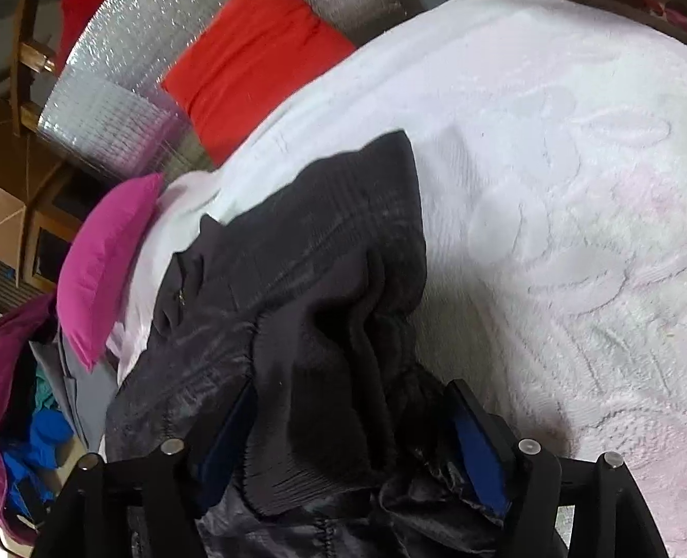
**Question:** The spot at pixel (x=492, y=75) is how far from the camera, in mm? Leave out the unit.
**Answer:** 202

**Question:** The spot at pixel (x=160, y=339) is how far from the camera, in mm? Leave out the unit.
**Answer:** 345

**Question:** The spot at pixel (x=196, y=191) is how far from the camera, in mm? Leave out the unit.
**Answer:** 555

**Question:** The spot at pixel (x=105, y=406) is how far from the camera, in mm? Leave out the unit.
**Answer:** 559

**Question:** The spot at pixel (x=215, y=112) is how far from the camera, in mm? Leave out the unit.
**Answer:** 599

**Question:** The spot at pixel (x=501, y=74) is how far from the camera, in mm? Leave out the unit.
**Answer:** 196

